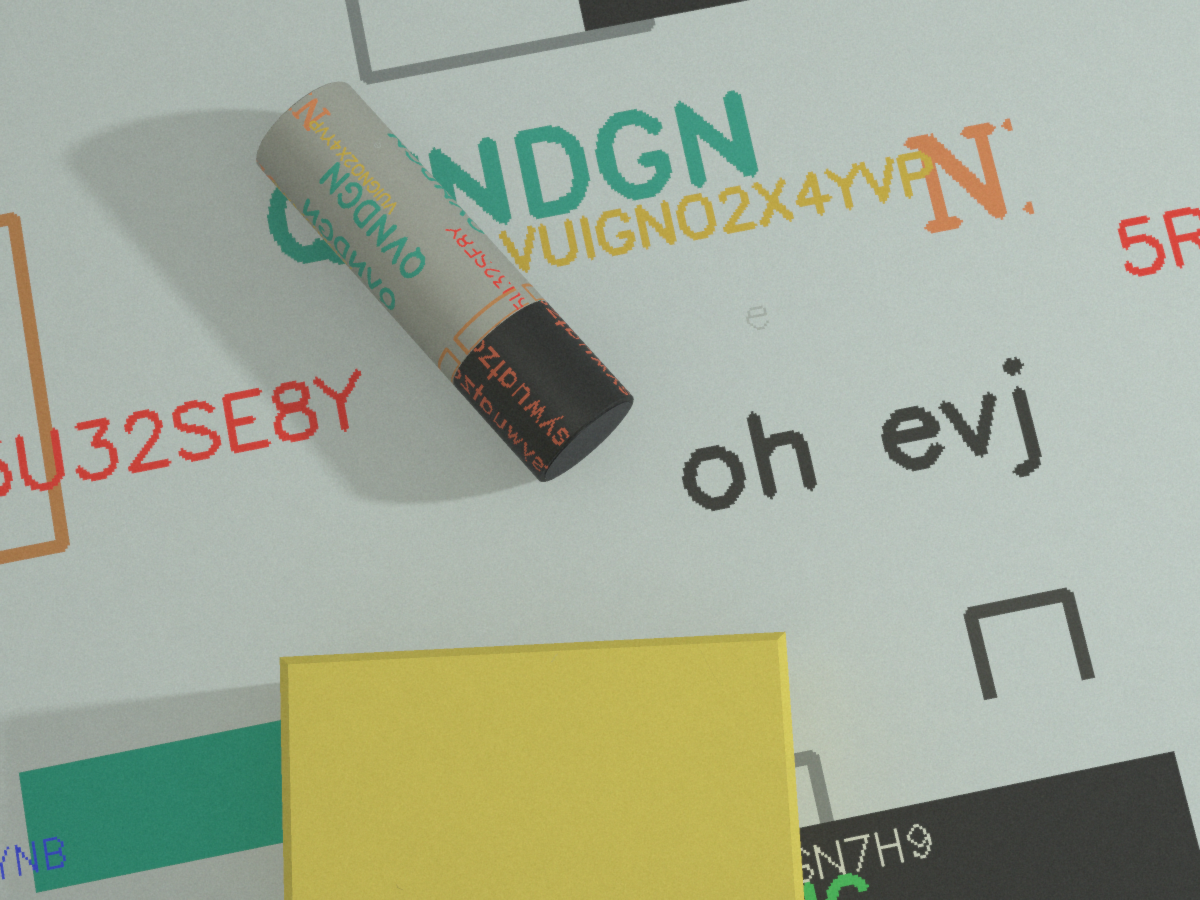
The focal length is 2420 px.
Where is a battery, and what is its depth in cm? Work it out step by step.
Position in the image: (443, 280)
Opposite edges: (287, 110), (595, 448)
Span in the image = √((595 - 287)² + (448 - 110)²) = 457 px
Actual span ≈ 6.7 cm
Depth = focal length × actual span / span in the image = 2420 × 6.7 / 457 = 35.5 cm
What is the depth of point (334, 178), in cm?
35.0
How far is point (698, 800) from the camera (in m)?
0.324
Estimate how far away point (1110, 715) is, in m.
0.349
